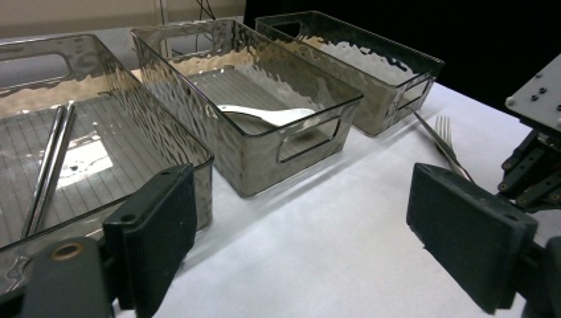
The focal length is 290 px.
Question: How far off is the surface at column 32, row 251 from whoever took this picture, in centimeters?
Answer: around 14.6 centimeters

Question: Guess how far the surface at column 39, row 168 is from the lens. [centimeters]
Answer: around 26.9 centimeters

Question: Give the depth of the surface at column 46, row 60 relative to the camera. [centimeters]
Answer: around 34.3 centimeters

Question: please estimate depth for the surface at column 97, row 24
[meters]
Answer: around 1.062 meters

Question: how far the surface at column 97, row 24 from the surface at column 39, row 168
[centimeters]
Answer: around 104.8 centimeters

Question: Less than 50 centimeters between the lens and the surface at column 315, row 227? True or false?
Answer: true

